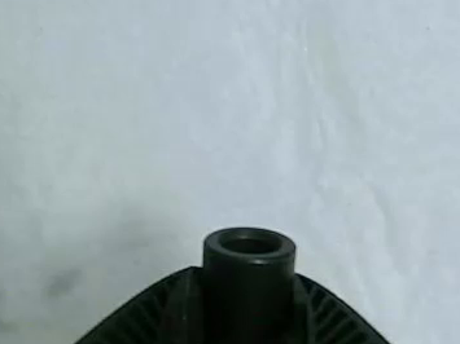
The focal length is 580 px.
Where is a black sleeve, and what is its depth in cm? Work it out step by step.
Location: (249, 323)
Opposite edges: (204, 322), (293, 324)
Apparent size = sqrt((293 - 204)**2 + (324 - 322)**2) = 89 px
Physical size ~ 2.0 cm
Distance from the camera = focal length * physical size / apparent size = 580 * 2.0 / 89 = 13.0 cm
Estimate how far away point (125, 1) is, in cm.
19.8
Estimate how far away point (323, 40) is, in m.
0.189
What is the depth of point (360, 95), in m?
0.185
